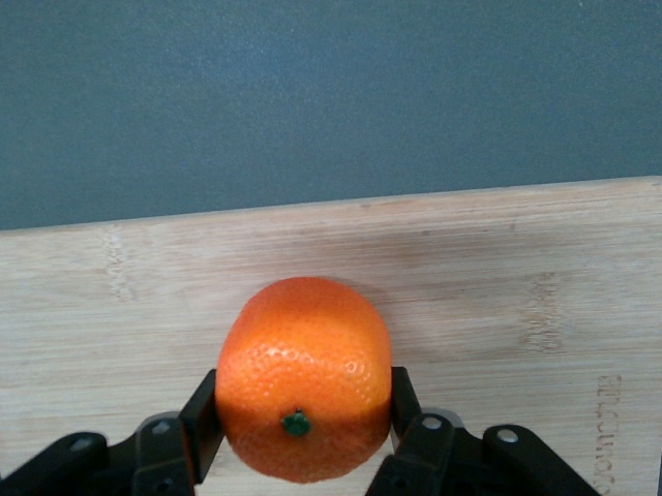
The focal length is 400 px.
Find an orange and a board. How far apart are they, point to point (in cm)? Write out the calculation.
Orange: pixel (306, 341), depth ~ 12.9 cm
Board: pixel (497, 300), depth ~ 17.0 cm
Offset in the image plane ~ 7.9 cm
Depth offset = 17.0 - 12.9 = 4.1 cm
Distance = sqrt(offset in the image plane**2 + depth offset**2) = sqrt(7.9**2 + 4.1**2) = 8.9 cm
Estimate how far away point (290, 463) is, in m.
0.130
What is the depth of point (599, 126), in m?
0.166
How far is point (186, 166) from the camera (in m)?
0.177
